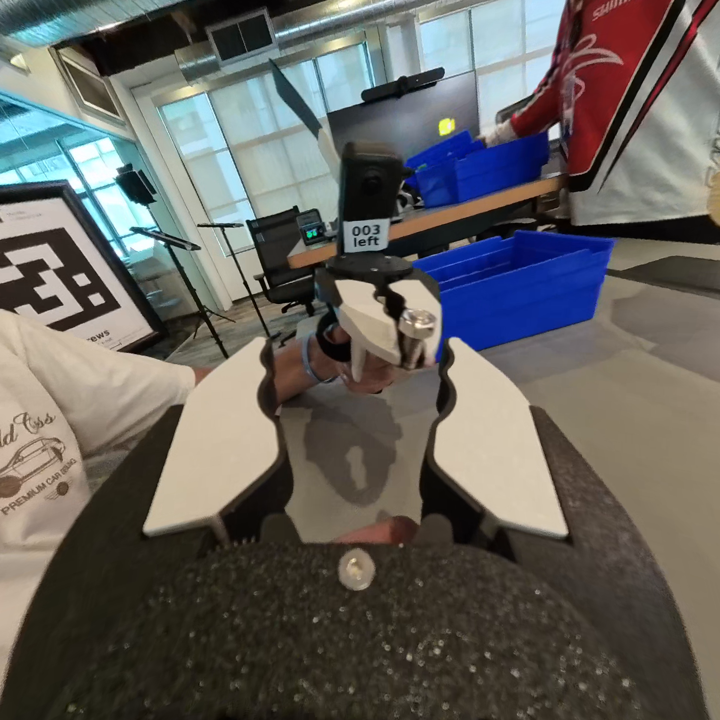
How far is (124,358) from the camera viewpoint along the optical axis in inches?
15.64

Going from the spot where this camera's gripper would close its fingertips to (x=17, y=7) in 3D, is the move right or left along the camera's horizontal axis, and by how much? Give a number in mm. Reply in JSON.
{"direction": "left", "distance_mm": 2442}

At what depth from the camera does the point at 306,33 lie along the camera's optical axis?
3.380 meters

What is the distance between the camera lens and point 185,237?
4350 mm

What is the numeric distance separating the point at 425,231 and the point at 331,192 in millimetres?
4439

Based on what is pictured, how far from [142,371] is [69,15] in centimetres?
373.5

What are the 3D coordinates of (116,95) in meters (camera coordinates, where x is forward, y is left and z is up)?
(3.613, 2.908, 3.159)

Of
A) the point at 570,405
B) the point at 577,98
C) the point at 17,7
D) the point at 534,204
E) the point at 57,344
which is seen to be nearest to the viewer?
the point at 570,405

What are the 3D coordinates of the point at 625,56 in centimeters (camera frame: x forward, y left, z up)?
(55.2, -48.6, 55.5)

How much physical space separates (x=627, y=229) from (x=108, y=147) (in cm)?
538.6

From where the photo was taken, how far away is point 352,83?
162.37 inches

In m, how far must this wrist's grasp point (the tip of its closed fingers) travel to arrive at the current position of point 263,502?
0.088

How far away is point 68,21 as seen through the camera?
2.313m

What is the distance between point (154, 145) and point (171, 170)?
302 mm

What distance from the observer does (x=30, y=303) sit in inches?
18.95

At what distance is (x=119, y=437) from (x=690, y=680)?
50.3 centimetres

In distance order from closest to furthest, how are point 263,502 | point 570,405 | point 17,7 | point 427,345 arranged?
point 263,502 → point 427,345 → point 570,405 → point 17,7

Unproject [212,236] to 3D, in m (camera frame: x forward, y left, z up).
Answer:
(4.607, 2.245, 1.879)

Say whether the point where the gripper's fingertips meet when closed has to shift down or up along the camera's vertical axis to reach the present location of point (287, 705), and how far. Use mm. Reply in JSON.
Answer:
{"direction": "down", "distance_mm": 52}

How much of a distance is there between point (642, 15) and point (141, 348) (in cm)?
108.2

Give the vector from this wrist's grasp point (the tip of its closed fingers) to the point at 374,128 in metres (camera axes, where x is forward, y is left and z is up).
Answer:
(3.217, -0.165, 2.571)

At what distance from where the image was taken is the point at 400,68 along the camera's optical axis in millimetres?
3908

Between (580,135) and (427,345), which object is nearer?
(427,345)

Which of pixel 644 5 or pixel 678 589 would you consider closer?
pixel 678 589

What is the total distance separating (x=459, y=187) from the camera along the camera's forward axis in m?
0.776

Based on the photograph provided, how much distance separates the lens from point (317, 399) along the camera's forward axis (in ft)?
1.394

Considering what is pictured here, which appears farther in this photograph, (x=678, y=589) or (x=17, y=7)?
(x=17, y=7)
